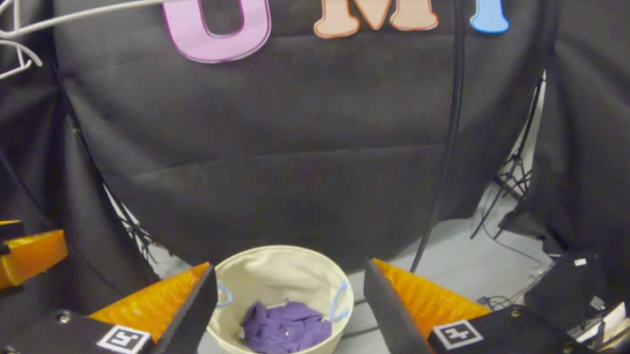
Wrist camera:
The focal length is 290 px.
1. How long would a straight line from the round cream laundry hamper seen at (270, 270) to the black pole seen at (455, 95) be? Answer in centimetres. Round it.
About 74 cm apart.
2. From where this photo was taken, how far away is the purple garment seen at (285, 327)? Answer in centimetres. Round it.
Estimated at 86 cm.
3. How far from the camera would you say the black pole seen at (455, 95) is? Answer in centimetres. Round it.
It's about 43 cm away.
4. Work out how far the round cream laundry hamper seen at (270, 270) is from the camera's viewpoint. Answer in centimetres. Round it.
It's roughly 83 cm from the lens.
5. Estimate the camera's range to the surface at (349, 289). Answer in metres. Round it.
I'd say 0.66 m.
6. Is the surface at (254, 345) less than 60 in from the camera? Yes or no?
Yes.
